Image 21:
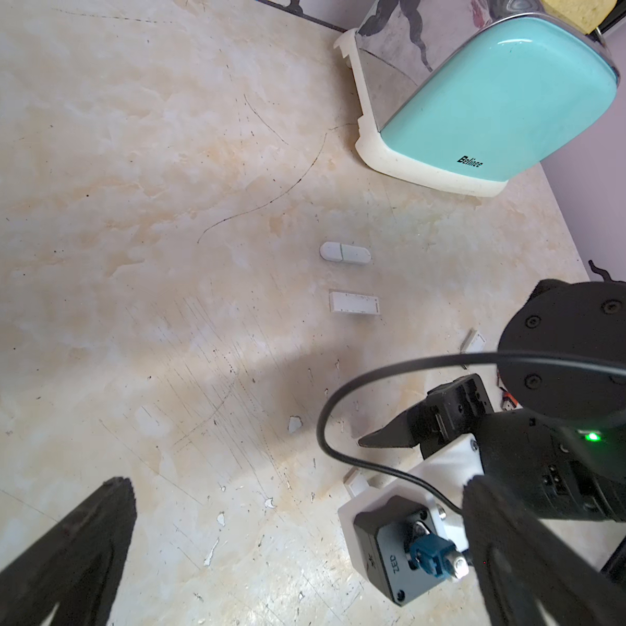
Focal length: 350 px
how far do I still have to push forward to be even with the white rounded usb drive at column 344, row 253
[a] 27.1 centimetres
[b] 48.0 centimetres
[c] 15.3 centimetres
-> [a]
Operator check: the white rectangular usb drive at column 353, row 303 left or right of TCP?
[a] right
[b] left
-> [a]
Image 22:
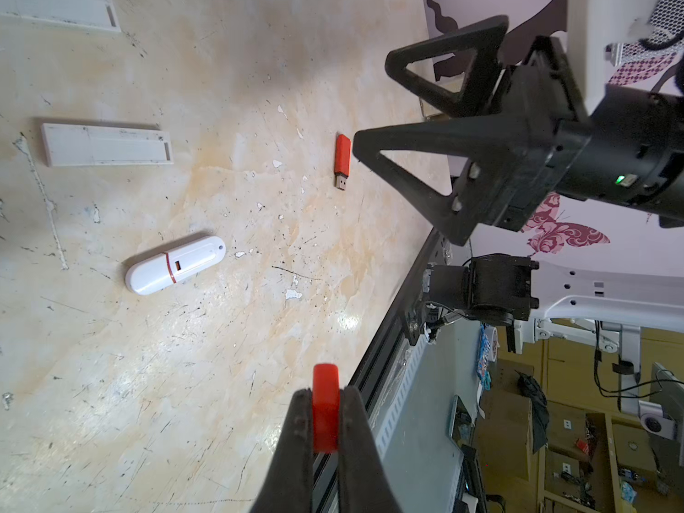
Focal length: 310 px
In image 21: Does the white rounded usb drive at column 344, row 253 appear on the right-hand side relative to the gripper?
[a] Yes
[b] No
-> [a]
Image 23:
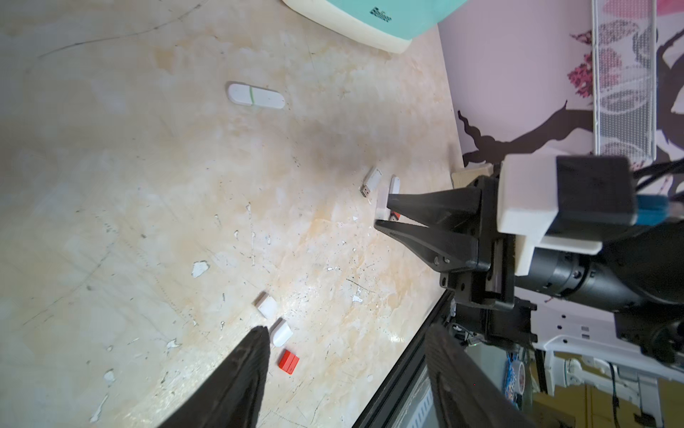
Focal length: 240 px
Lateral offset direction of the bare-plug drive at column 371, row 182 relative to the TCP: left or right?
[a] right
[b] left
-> [a]
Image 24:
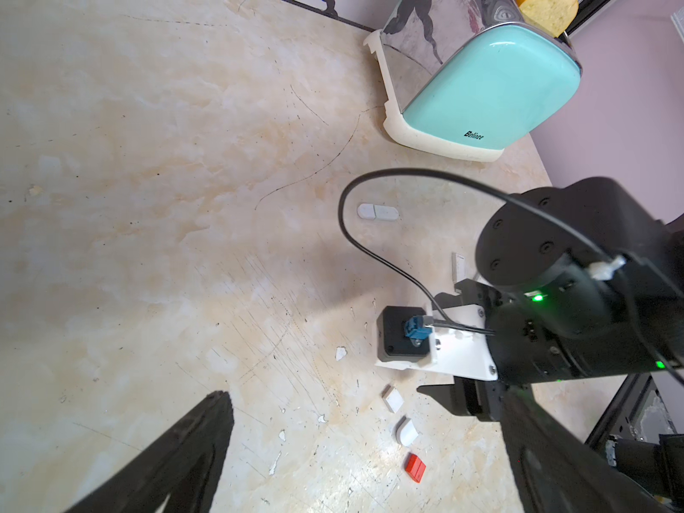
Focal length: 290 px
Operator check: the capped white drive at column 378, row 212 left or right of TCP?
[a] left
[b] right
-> [b]
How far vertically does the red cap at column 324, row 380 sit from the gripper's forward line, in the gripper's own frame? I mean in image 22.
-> 0.7 centimetres up.
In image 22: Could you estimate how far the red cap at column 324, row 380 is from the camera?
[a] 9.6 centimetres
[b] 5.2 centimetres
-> [a]
